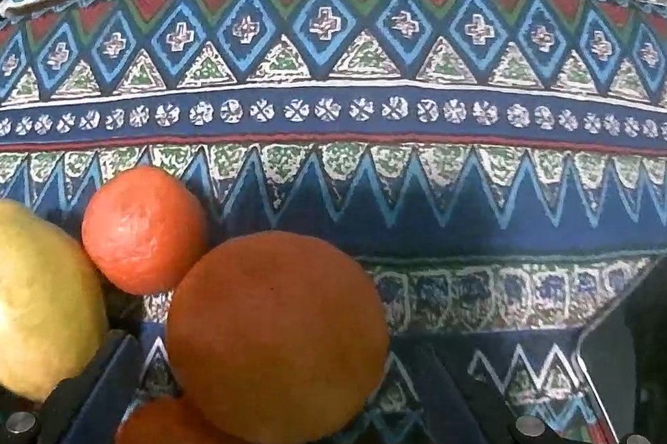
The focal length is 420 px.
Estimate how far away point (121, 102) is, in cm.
18.9
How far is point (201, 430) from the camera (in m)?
0.117
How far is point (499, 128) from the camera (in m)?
0.162
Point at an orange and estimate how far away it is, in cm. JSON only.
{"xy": [275, 325], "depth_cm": 10.5}
